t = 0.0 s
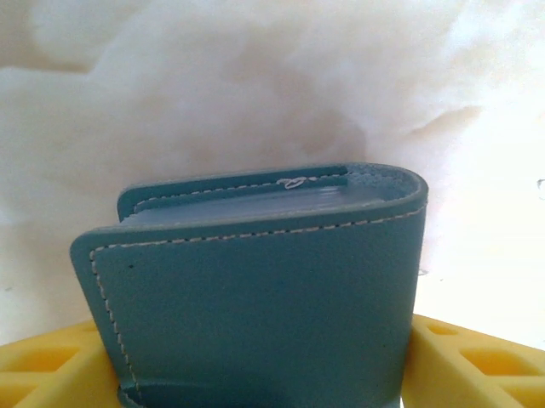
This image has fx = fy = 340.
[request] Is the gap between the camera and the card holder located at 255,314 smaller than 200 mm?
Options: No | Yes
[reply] Yes
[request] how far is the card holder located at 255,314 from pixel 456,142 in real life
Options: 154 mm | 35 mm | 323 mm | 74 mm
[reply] 74 mm
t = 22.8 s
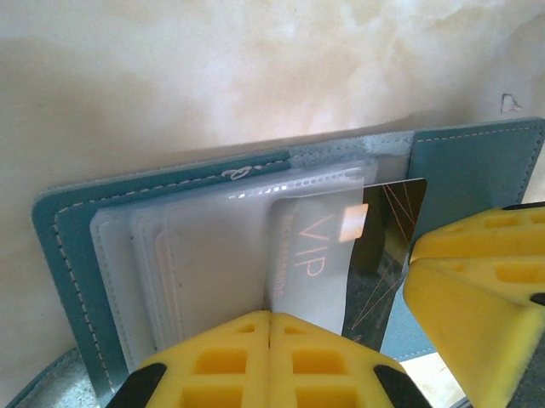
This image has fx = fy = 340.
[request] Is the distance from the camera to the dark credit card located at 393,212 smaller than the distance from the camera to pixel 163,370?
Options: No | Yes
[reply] No
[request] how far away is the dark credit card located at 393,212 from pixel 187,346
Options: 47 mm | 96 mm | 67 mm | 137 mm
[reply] 67 mm
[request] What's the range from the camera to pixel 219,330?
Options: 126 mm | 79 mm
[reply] 79 mm
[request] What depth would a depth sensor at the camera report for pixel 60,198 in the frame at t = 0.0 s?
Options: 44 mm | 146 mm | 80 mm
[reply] 80 mm
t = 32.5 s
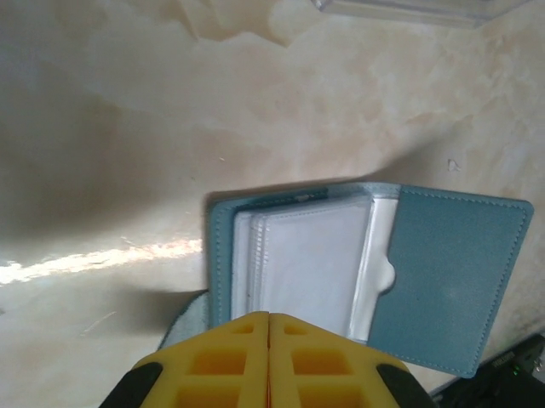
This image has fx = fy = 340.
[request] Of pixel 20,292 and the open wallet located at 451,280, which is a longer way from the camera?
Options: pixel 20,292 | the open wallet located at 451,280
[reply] the open wallet located at 451,280
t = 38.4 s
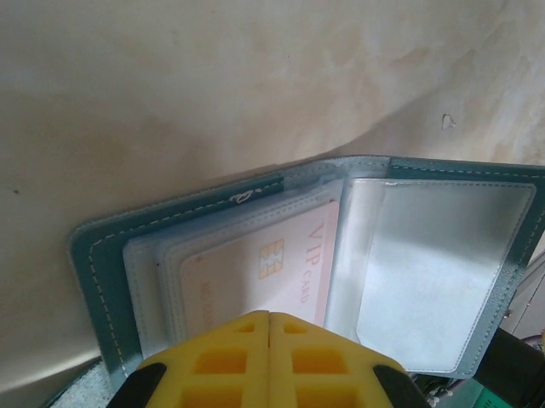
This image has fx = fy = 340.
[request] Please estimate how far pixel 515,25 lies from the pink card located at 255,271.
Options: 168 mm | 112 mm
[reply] 168 mm
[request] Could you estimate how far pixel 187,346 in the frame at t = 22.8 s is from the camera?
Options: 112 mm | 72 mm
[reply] 72 mm
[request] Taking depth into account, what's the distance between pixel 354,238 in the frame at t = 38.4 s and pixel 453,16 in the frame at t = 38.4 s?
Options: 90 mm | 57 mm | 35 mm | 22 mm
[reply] 90 mm
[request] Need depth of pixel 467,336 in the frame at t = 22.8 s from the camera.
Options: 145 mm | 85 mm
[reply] 85 mm
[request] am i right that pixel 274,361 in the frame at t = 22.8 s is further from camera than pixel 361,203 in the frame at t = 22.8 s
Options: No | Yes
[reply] No
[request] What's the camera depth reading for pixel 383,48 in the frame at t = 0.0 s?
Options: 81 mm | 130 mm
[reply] 81 mm
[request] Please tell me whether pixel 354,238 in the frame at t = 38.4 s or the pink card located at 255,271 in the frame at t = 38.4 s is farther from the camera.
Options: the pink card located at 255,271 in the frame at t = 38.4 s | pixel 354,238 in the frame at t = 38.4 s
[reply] pixel 354,238 in the frame at t = 38.4 s
